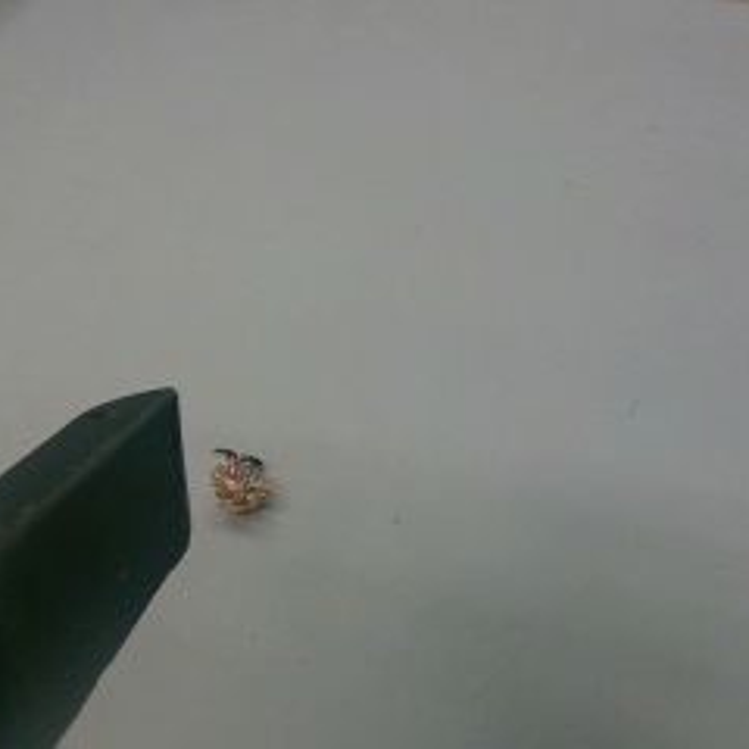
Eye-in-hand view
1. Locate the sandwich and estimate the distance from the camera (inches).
Not found
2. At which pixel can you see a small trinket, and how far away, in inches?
(x=238, y=479), 7 inches
